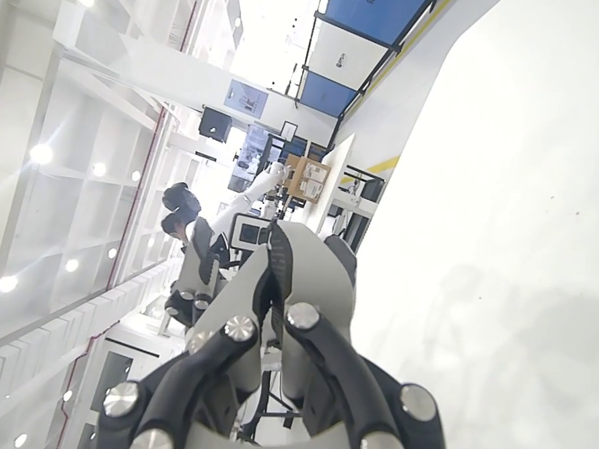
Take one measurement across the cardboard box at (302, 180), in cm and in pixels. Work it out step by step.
Real size ~ 23.1 cm
Endpoints: (297, 197), (309, 159)
Size in pixels = sqrt((309 - 297)**2 + (197 - 159)**2) = 40 px
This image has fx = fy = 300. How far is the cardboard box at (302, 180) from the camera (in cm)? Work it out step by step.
Distance from the camera = focal length * real size / size in pixels = 300 * 23.1 / 40 = 173.2 cm
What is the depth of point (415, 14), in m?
2.776
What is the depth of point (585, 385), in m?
0.170
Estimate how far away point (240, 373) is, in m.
0.085
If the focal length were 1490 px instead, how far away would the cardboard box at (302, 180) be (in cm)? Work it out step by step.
Distance from the camera = focal length * real size / size in pixels = 1490 * 23.1 / 40 = 860.5 cm
